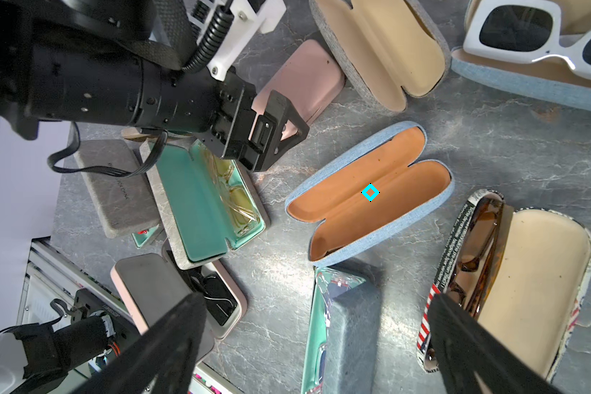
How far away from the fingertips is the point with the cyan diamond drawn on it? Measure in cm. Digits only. 18.7
